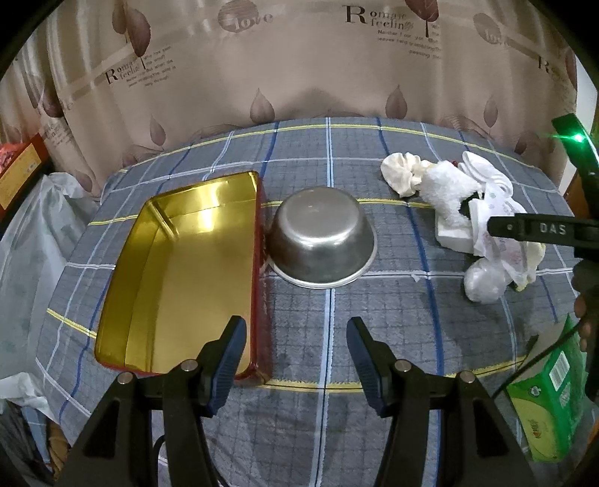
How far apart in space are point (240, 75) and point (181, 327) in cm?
45.4

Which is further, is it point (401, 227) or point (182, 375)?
point (401, 227)

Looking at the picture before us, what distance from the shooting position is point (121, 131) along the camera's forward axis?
42.0 cm

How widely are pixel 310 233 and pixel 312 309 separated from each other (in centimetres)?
7.0

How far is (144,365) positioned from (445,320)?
312mm

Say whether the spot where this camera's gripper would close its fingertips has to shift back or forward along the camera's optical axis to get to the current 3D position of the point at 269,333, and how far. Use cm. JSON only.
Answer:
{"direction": "forward", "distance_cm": 7.0}

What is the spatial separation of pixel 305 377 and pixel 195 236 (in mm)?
221

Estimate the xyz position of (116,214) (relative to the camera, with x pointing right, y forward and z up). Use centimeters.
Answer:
(-36.7, 36.1, 9.1)

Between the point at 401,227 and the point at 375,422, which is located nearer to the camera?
the point at 375,422

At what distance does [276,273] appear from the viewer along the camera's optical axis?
240 millimetres

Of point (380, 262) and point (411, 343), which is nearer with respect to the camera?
point (411, 343)

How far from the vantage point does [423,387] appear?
0.06 metres

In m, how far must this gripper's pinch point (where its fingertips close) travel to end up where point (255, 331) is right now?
0.04

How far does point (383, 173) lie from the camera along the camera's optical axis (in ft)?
0.99

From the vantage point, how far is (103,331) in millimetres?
168

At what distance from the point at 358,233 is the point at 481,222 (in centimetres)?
13.5

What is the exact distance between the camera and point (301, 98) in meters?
0.38

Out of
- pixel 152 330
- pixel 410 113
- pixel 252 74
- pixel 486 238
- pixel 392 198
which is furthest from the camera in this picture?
pixel 410 113

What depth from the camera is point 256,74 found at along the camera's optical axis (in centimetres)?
34.1

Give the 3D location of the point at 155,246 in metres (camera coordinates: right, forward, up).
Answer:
(-0.200, 0.284, 0.017)

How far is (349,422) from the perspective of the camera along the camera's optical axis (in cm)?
14.6

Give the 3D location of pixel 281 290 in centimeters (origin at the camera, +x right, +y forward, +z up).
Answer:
(-1.4, 22.8, -3.2)

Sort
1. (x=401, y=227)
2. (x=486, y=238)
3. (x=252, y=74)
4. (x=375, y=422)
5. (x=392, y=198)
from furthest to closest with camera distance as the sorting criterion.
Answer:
1. (x=252, y=74)
2. (x=392, y=198)
3. (x=401, y=227)
4. (x=486, y=238)
5. (x=375, y=422)

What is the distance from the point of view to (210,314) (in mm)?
220

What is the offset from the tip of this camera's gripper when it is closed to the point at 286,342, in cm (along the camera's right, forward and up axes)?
(-0.8, 6.4, -4.0)

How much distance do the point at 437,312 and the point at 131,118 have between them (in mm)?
735

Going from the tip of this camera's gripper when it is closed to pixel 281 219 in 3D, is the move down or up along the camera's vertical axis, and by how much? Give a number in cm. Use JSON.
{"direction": "up", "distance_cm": 7.3}
